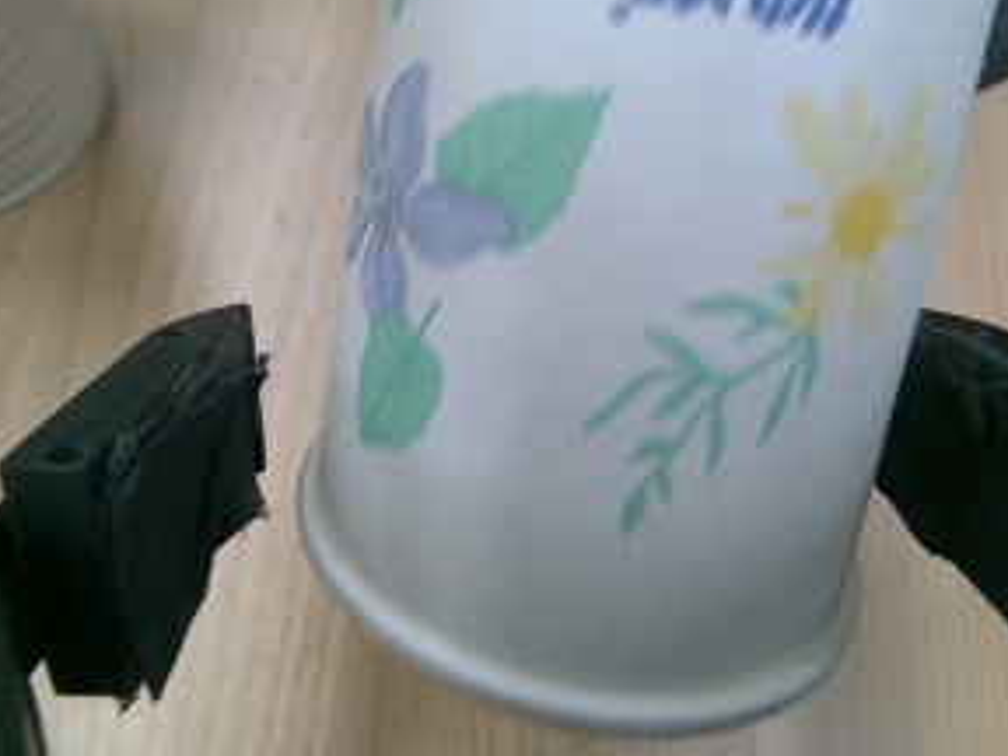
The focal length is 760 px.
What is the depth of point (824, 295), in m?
0.064
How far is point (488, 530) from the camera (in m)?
0.071
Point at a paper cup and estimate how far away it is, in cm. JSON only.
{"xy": [673, 92], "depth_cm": 5.7}
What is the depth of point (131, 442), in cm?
6.6
